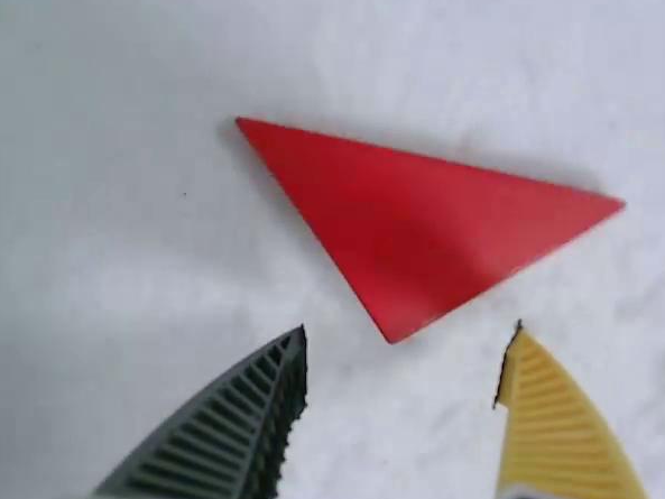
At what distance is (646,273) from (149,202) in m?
0.13

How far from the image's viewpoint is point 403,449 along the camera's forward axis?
14.9 cm

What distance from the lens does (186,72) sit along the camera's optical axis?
0.12 metres

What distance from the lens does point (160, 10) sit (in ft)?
0.39

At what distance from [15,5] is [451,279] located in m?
0.12

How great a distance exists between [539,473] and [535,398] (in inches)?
0.71

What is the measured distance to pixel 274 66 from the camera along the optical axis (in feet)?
0.40

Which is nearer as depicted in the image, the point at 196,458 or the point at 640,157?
the point at 196,458

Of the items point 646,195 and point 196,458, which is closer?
point 196,458

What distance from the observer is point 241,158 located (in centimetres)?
12.7

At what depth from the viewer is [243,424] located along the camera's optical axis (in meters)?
0.09

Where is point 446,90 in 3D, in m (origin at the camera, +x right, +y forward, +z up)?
(0.027, 0.121, 0.038)

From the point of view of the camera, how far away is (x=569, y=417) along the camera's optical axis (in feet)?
0.31

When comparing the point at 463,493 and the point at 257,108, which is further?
the point at 463,493

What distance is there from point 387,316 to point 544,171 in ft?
0.17

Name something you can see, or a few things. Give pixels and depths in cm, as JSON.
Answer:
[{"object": "red triangle", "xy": [417, 227], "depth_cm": 12.5}]

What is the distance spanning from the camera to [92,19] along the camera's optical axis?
12.0 centimetres

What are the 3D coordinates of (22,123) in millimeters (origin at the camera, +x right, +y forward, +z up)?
(-76, 127, 31)
